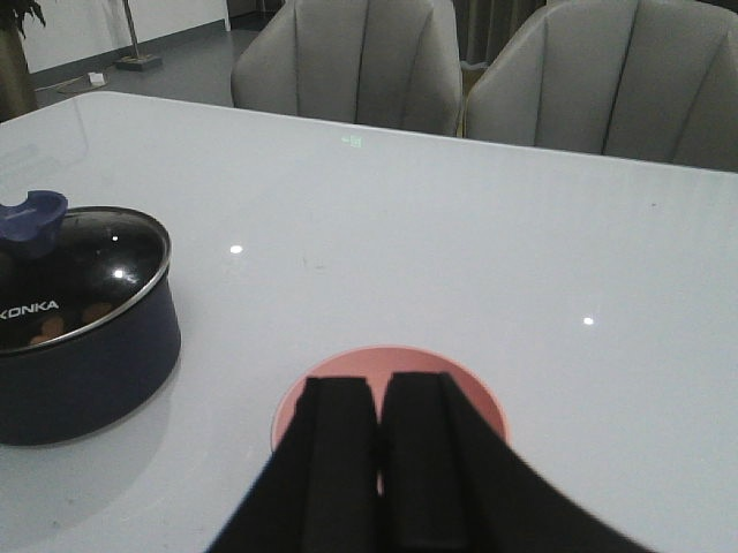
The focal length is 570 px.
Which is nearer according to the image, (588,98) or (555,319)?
(555,319)

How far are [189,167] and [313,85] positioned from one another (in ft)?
1.658

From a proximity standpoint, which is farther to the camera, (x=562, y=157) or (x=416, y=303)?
(x=562, y=157)

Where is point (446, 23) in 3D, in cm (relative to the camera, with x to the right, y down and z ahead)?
(15.3, -45.2, 107.5)

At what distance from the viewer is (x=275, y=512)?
0.070 meters

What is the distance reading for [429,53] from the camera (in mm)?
1066

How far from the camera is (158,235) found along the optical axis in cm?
43.2

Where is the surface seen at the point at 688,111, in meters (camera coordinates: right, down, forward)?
(0.532, -0.251, 0.942)

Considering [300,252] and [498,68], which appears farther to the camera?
[498,68]

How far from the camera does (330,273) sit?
1.840 ft

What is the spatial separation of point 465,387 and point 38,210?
0.313 m

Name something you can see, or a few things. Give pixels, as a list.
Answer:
- pink bowl [473,398]

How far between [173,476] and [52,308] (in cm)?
13.0

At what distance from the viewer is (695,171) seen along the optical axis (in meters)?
0.748

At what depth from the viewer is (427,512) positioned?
7.6 cm

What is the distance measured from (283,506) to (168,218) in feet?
2.086

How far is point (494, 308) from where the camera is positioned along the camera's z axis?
0.510 metres

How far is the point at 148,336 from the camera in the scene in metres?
0.394
